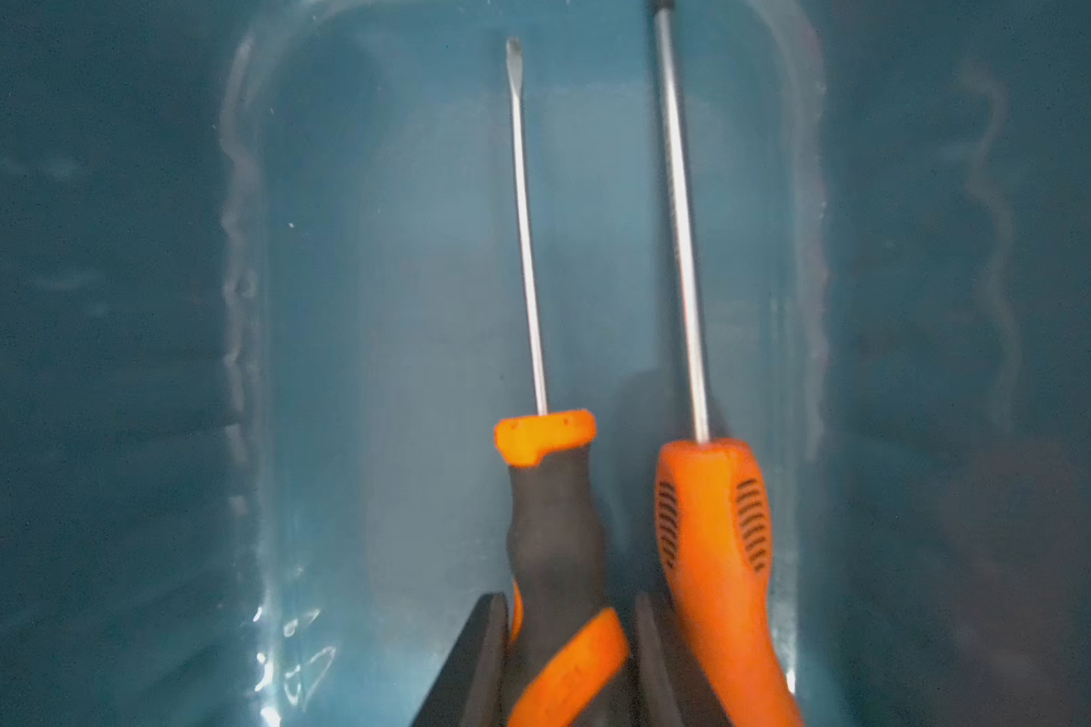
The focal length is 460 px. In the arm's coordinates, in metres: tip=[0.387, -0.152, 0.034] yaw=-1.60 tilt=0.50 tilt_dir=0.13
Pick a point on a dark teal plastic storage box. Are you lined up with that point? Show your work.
Dark teal plastic storage box: at (394, 276)
Going straight down, the gripper lands at: (544, 601)
Gap right in the image ≈ -0.037 m
Gap up in the image ≈ 0.066 m
Image right, in the arm's axes = (cos(yaw), sin(yaw)) = (cos(-1.60), sin(-1.60)) = (-0.029, -1.000)
Image up, in the arm's axes = (-sin(yaw), cos(yaw)) = (1.000, -0.029)
Move = gap right × image right + gap up × image up = -0.037 × (-0.029, -1.000) + 0.066 × (1.000, -0.029) = (0.067, 0.035) m
Goal = tip + move = (0.387, -0.152) + (0.067, 0.035) = (0.454, -0.117) m
Length of the move = √(0.067² + 0.035²) = 0.076 m
Lined up (within 0.02 m)? 0.076 ≥ 0.02, so no
